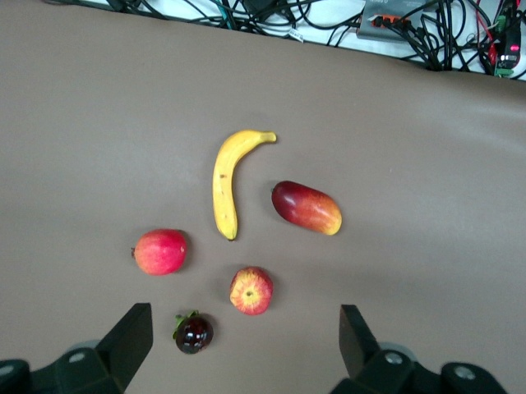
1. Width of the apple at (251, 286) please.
Approximately 0.065 m
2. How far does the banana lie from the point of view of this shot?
Approximately 0.521 m
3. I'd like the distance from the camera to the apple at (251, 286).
Approximately 0.488 m
